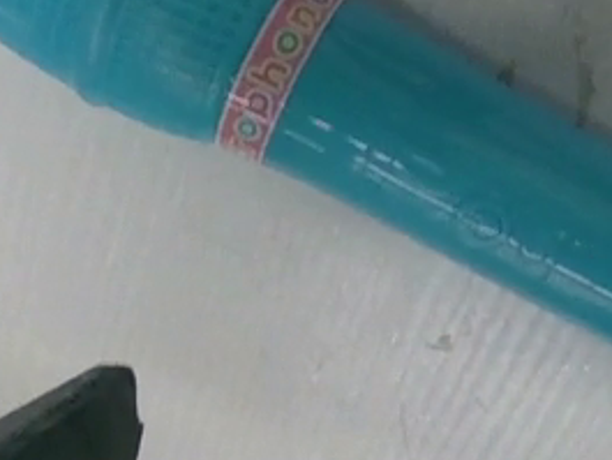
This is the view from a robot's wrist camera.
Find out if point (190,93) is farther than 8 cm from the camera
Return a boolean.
True

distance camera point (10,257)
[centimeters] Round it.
24 cm or so.

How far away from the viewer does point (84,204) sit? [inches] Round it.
Estimated at 9 in.

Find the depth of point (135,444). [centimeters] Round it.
Approximately 15 cm.

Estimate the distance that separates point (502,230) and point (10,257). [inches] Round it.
The distance is about 5 in.

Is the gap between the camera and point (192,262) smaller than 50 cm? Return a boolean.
True

